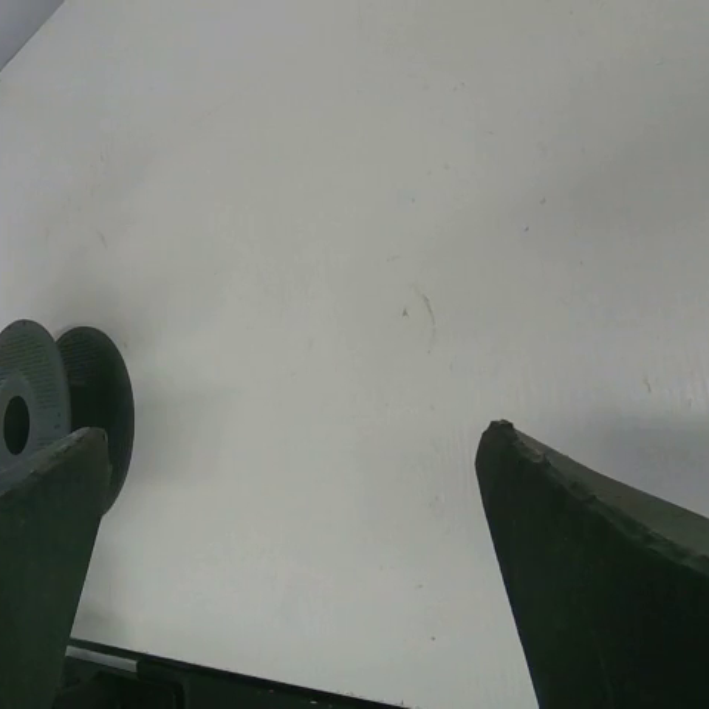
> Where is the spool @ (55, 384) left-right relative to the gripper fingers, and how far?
Around 20.1 cm to the left.
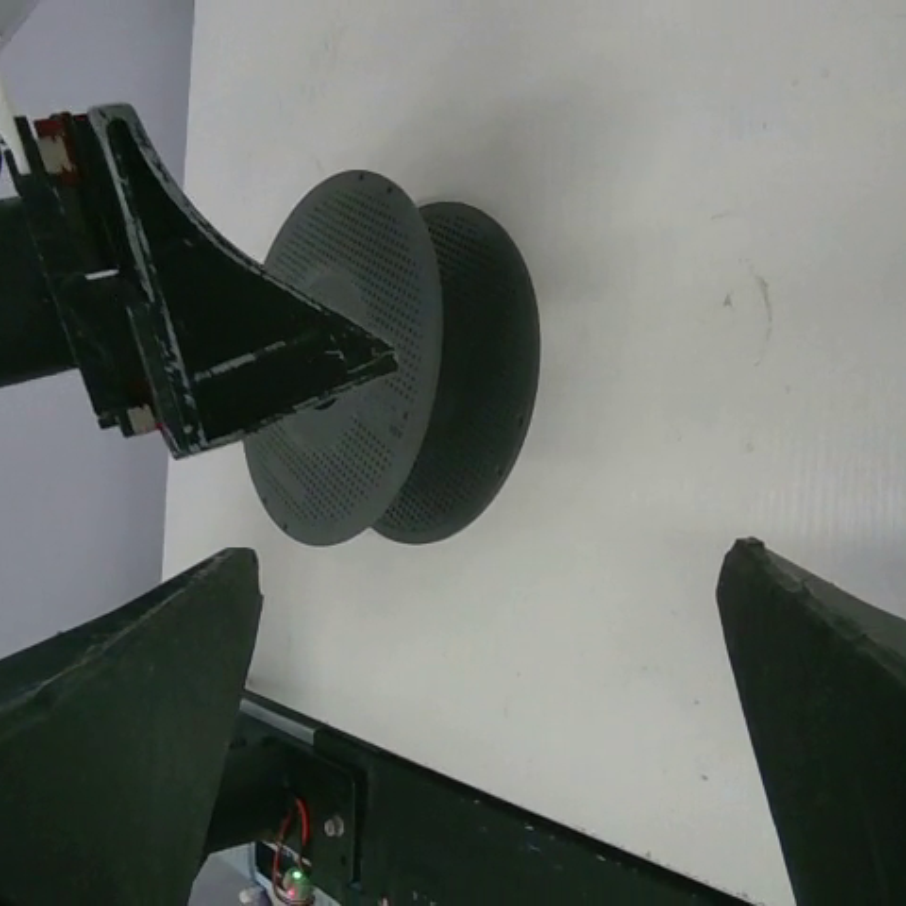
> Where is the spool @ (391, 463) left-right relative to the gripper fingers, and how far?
Around 4.3 cm to the left.
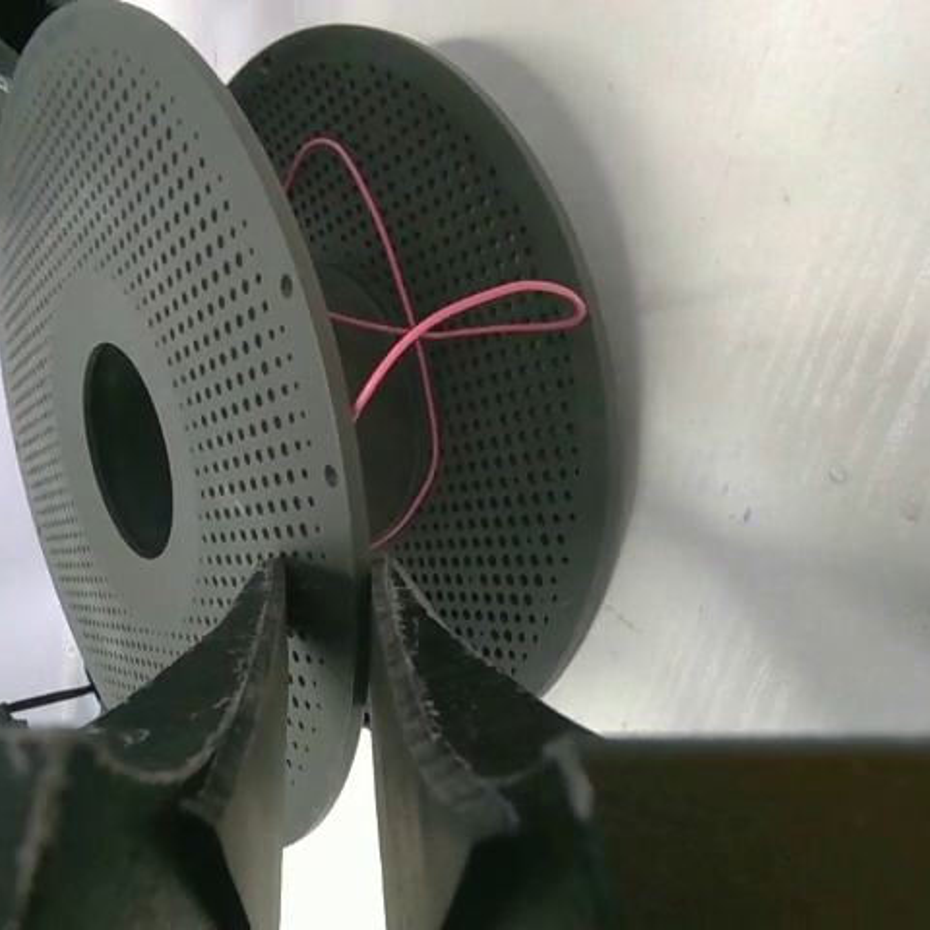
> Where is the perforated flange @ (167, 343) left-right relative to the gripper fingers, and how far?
Around 3.4 cm to the left.
